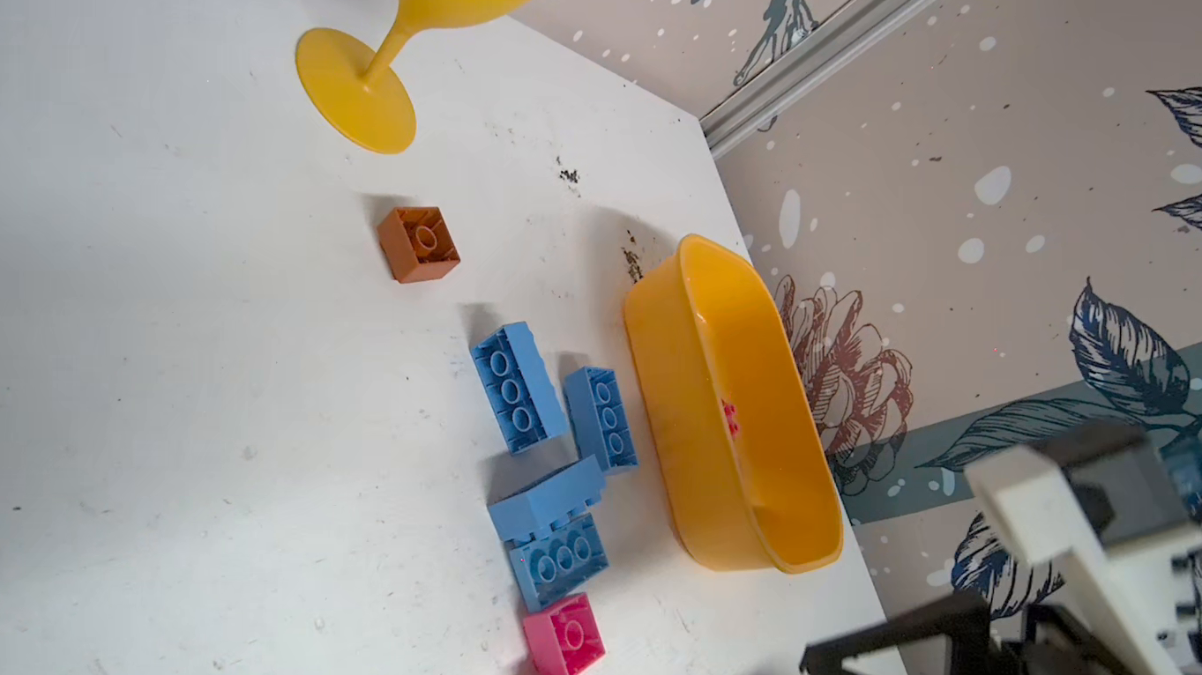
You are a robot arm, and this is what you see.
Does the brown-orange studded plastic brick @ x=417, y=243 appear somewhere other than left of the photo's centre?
no
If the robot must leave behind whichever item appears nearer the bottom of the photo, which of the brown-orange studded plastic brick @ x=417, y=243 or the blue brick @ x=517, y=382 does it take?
the brown-orange studded plastic brick
